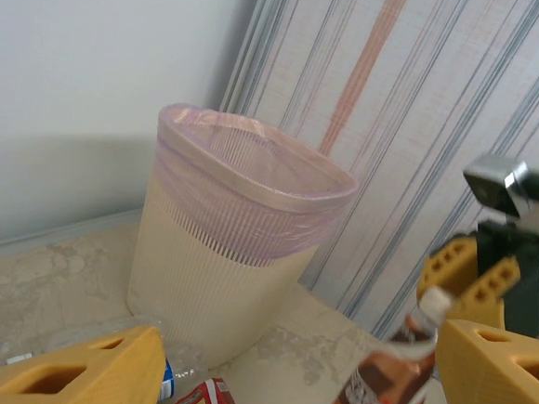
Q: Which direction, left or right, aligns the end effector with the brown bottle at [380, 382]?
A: Looks like right.
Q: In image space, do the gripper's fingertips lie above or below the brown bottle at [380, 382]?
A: In the image, the gripper's fingertips are above the brown bottle at [380, 382].
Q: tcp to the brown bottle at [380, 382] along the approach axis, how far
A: Still 0.114 metres.
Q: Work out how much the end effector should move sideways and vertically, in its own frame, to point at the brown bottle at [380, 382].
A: Go 0.063 metres right and 0.162 metres down.
